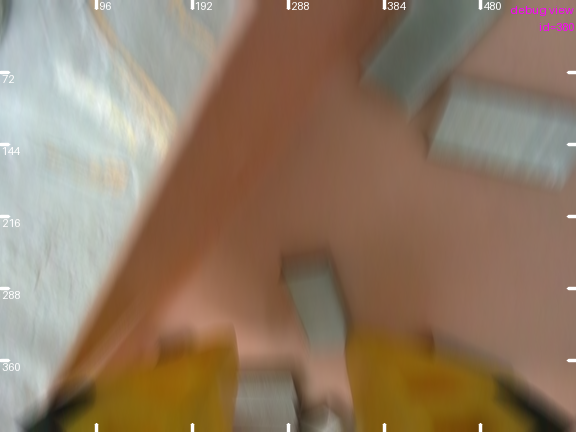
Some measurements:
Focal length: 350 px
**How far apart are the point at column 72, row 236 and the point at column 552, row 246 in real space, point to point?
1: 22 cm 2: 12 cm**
2

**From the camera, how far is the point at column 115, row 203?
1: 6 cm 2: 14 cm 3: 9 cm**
3

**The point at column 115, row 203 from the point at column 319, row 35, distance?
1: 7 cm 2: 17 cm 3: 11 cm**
1

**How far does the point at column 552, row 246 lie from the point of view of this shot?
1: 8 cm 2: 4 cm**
1

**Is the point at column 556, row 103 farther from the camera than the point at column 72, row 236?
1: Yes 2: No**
2

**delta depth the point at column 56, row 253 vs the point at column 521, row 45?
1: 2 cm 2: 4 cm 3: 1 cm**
2

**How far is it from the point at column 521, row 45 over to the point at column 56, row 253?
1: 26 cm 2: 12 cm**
2

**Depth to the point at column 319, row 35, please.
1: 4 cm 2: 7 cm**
2

